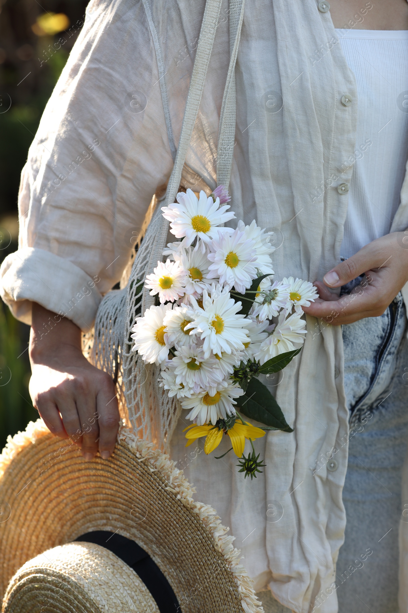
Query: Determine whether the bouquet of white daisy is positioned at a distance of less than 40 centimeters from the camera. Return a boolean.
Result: false
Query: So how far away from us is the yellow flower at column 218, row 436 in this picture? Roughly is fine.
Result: 69 centimeters
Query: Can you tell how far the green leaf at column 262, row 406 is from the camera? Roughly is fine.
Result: 70 centimeters
